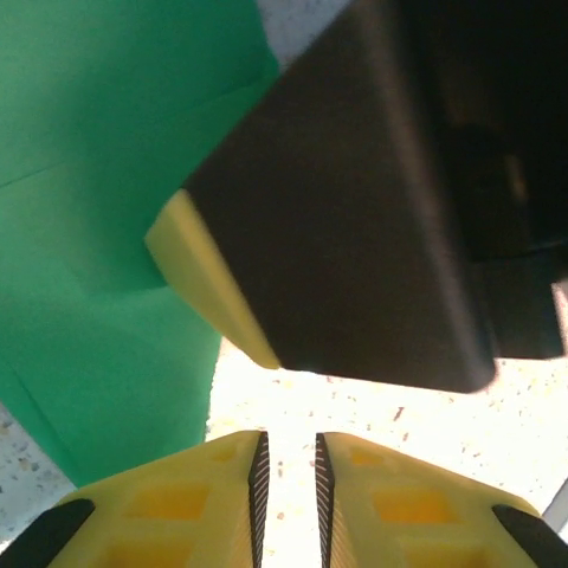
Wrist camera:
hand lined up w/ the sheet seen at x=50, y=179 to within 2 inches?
No

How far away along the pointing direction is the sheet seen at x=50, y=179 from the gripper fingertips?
Around 25 millimetres

